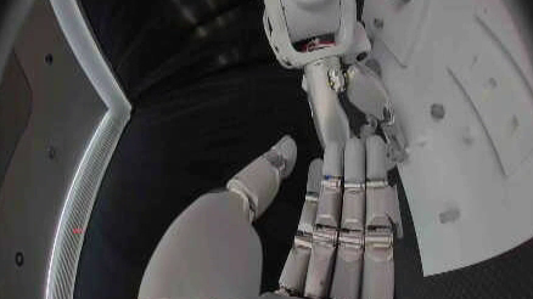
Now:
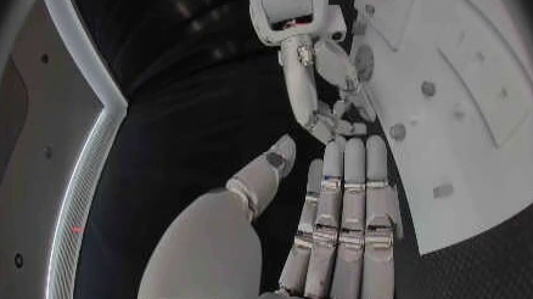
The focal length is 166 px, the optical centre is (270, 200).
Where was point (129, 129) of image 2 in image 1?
[132, 132]
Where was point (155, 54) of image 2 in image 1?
[159, 58]
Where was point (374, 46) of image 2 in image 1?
[382, 62]
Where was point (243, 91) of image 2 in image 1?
[247, 100]
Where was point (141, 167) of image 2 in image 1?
[143, 171]
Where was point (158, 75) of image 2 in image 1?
[162, 80]
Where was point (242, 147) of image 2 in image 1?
[245, 156]
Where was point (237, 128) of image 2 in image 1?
[241, 136]
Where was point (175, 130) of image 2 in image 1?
[178, 136]
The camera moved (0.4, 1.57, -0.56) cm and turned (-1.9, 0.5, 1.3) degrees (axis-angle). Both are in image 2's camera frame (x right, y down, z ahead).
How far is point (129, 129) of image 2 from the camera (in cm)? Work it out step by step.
In image 1: (132, 132)
Lens distortion: too large to triangulate
Depth by eye ≈ 107.5 cm
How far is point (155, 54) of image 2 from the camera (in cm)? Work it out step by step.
In image 1: (159, 58)
Lens distortion: too large to triangulate
Depth by eye ≈ 95.3 cm
